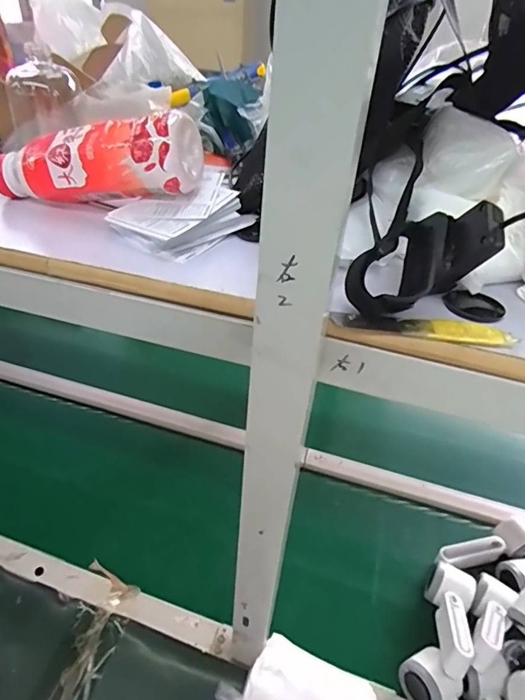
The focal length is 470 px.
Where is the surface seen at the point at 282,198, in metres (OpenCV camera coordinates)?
(0.010, -0.074, 0.227)

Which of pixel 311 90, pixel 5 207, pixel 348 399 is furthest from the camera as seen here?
pixel 348 399

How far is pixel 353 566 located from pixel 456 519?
0.765 feet

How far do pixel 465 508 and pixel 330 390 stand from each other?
0.329 meters

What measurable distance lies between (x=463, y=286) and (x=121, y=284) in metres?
0.248

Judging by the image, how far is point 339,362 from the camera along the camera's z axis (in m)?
0.327

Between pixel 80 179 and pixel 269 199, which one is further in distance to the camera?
pixel 80 179

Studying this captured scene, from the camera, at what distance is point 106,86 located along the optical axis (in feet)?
1.722

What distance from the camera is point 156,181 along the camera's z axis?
1.212 ft

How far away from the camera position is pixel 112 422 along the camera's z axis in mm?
932

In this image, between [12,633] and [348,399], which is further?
[348,399]

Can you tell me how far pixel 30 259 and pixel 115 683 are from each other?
1.800ft

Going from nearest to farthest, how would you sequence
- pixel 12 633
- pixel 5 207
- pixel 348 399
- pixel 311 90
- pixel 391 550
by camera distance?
pixel 311 90
pixel 5 207
pixel 12 633
pixel 391 550
pixel 348 399

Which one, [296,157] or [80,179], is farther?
[80,179]

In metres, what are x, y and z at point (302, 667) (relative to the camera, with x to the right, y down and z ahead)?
(0.045, 0.373, 0.565)

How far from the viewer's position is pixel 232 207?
1.305 feet

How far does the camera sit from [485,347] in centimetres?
29.4

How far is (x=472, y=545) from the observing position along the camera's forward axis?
752 millimetres

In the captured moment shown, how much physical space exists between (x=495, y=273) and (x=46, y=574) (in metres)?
0.715

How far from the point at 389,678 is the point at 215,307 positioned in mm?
600

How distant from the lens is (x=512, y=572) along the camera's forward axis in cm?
72.5

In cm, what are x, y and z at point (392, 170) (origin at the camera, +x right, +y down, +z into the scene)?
(11.1, -15.6, 40.6)

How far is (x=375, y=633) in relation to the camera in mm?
663
